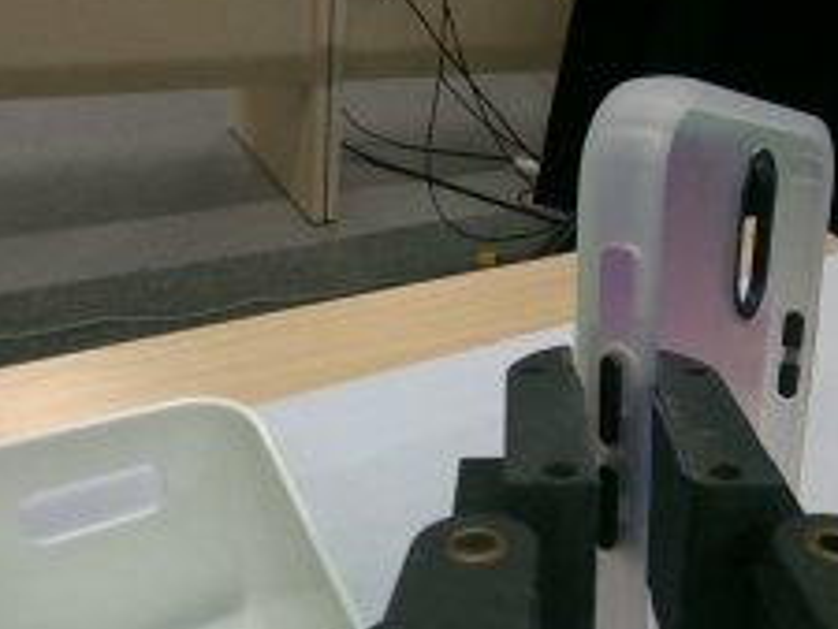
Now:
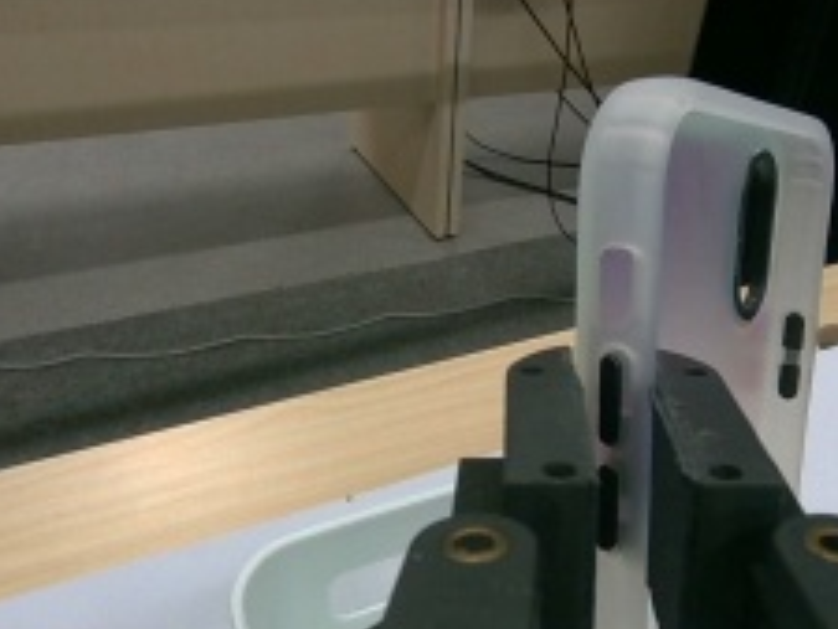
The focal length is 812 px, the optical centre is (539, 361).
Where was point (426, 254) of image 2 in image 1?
[303, 239]
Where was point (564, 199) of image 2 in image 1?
[443, 185]
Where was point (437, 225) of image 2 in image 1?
[315, 209]
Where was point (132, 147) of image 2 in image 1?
out of view
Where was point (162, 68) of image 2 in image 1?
[7, 34]
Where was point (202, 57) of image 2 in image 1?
[54, 25]
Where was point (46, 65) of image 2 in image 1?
out of view
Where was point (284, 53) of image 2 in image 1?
[145, 25]
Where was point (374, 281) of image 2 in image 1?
[246, 264]
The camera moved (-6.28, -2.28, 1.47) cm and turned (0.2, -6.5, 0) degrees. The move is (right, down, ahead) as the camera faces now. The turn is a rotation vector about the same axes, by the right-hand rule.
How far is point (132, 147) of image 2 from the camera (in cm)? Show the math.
Same point in image 1: out of view, so can't triangulate
Estimated depth ≈ 209.0 cm
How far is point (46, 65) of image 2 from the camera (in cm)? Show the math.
Same point in image 1: out of view, so can't triangulate
Estimated depth ≈ 128.7 cm
